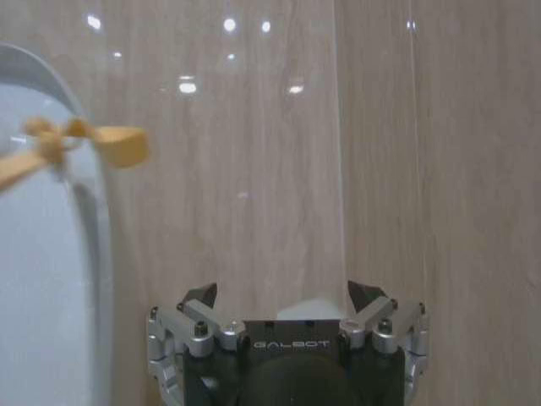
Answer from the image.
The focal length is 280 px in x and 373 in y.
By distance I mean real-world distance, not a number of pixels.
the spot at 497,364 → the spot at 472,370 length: 32mm
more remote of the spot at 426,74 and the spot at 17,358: The spot at 426,74
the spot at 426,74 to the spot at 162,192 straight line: 499mm
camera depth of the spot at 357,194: 530mm
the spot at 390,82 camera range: 404mm
